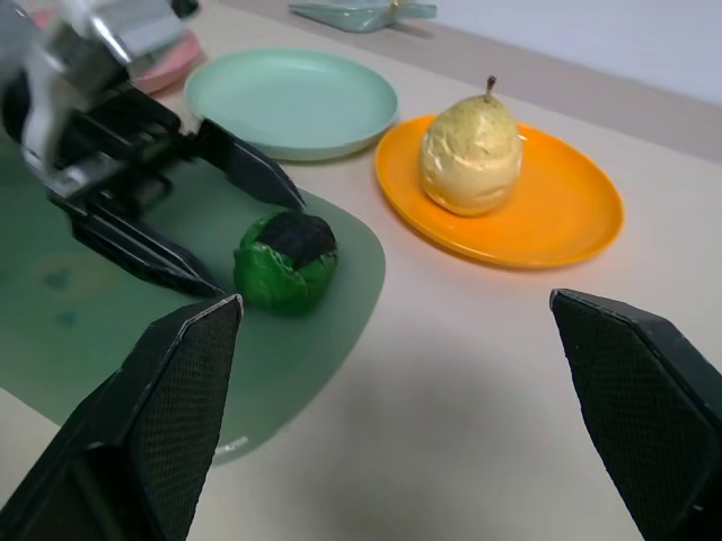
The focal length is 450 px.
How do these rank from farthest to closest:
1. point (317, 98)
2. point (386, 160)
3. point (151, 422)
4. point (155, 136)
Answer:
point (317, 98) → point (386, 160) → point (155, 136) → point (151, 422)

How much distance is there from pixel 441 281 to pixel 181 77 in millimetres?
335

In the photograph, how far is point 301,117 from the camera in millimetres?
410

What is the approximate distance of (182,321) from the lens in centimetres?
7.7

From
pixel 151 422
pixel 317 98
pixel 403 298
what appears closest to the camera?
pixel 151 422

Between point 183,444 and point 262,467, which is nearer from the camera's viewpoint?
point 183,444

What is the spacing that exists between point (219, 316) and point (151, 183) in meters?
0.180

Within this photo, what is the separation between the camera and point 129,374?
0.065 metres

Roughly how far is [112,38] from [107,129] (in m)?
0.052

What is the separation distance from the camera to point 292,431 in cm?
20.9

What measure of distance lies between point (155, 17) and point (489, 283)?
231 mm

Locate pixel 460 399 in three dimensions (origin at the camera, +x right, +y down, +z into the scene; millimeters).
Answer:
(55, 67, 230)

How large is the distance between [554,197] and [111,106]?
1.035ft

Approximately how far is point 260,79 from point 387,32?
0.252 metres

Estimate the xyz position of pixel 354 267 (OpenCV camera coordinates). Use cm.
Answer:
(0.0, -0.1, 28.6)

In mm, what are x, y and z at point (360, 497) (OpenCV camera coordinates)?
(2, 99, 192)

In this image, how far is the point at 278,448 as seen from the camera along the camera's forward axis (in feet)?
0.666

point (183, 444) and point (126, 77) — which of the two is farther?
point (126, 77)

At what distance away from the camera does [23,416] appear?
7.90 inches

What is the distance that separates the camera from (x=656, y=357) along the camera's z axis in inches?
2.67

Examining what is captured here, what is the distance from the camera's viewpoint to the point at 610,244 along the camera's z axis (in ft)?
0.992

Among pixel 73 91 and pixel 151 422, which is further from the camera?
pixel 73 91

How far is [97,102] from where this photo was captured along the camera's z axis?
0.203m
